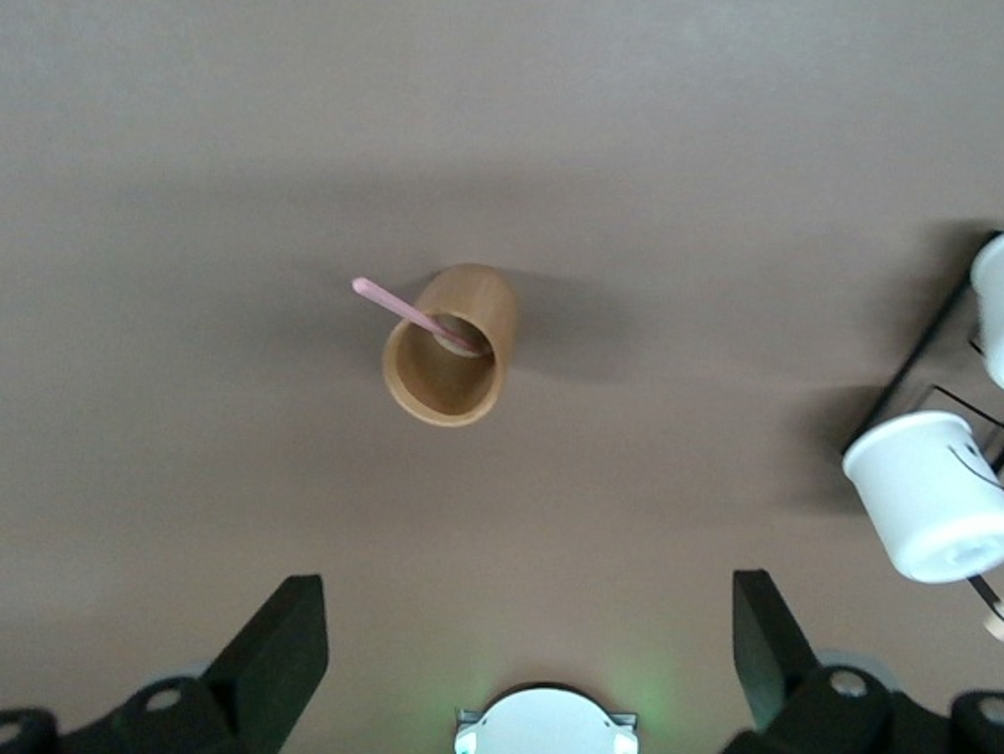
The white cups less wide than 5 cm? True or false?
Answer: false
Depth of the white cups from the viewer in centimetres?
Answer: 45.4 cm
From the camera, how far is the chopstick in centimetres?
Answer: 41.6 cm
